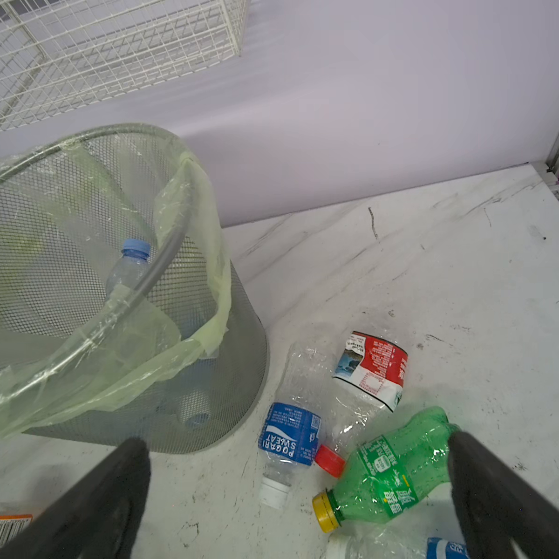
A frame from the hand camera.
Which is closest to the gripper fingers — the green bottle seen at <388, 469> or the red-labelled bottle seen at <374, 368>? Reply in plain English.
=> The nearer one: the green bottle.
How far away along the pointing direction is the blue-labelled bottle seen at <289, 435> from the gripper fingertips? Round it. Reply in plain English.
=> 16 cm in the pointing direction.
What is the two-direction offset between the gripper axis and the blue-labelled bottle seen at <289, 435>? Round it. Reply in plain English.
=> Move 1 cm left and 20 cm down.
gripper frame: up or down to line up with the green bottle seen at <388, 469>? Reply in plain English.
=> Go down.
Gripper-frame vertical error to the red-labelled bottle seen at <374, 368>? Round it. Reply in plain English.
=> Move 17 cm down.
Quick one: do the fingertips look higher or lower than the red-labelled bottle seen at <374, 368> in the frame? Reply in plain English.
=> The fingertips are lower in the frame.
